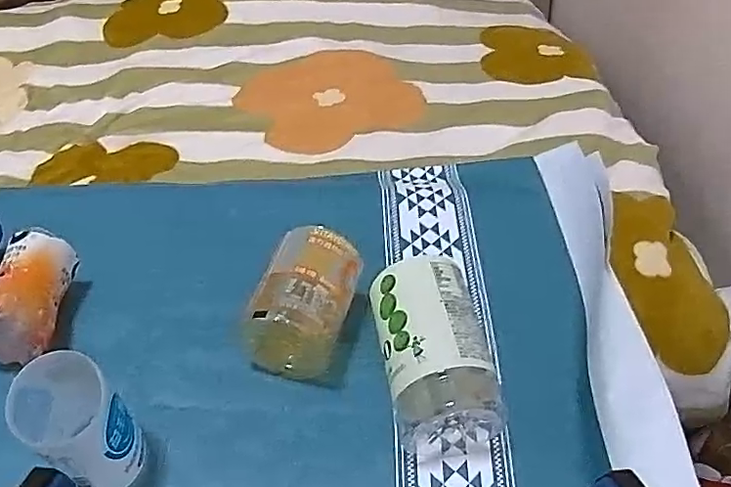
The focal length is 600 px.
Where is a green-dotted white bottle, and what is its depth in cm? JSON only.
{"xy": [433, 341], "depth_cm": 32.2}
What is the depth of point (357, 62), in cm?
94.1
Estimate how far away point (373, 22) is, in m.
1.022
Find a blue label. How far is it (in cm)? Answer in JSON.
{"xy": [118, 421], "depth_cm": 30.1}
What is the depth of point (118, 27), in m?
1.045
